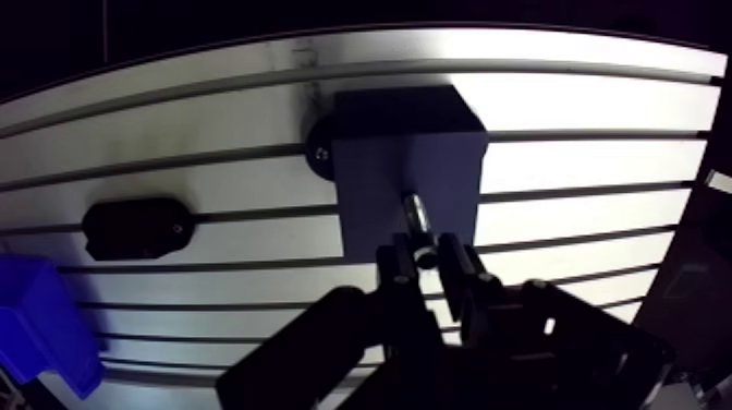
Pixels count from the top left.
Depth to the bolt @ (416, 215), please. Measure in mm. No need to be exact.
191 millimeters
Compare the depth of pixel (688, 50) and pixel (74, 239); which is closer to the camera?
Pixel (688, 50)
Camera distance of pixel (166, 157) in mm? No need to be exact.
285 millimeters
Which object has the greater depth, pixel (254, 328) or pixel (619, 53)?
Pixel (254, 328)
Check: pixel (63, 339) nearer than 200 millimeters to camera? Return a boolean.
False
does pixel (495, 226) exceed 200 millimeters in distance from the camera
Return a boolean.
True
